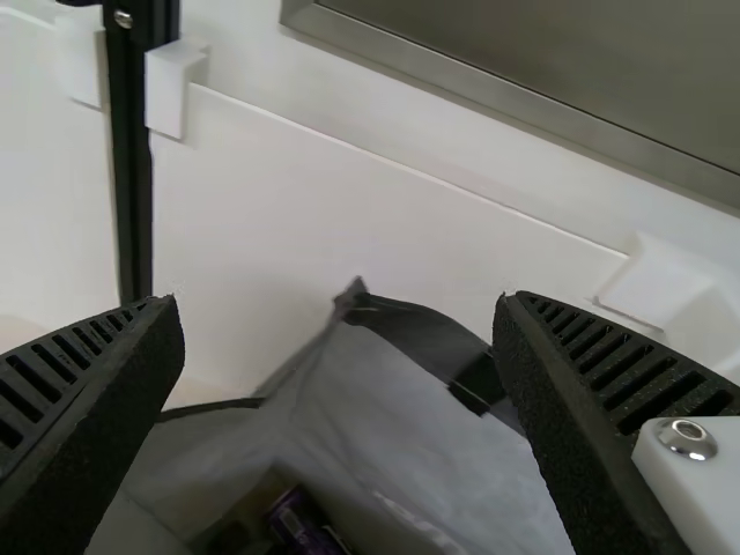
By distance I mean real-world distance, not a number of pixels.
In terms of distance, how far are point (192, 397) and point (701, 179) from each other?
64.9 centimetres

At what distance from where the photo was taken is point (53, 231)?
1.578 feet

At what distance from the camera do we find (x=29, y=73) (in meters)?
0.368

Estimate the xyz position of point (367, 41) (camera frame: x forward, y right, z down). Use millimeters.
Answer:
(453, -4, -237)

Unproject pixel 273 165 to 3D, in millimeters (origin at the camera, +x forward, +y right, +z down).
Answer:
(383, -82, -94)

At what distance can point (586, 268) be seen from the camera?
388 millimetres

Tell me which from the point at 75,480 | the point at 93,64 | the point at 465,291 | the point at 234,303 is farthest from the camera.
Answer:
the point at 234,303

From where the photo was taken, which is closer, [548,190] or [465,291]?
[465,291]

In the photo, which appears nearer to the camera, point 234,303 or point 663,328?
point 663,328

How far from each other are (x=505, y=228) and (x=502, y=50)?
0.617 ft

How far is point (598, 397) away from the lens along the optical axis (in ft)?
0.248

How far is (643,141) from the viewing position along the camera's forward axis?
0.464m

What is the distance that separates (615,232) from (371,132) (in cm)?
30.9

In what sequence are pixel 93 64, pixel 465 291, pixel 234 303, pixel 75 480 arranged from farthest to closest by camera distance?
1. pixel 234 303
2. pixel 465 291
3. pixel 93 64
4. pixel 75 480

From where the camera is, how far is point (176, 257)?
1.546ft

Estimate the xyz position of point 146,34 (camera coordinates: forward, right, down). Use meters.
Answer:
(0.328, -0.164, -0.177)

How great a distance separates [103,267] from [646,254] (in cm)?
54.0

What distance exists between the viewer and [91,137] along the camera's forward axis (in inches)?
15.59

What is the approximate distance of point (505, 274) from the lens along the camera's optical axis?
40.9 centimetres

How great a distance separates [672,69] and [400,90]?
0.841 ft

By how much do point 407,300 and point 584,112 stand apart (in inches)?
10.32

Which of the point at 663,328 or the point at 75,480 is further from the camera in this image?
the point at 663,328

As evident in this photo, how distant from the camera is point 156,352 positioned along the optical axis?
9.9 centimetres
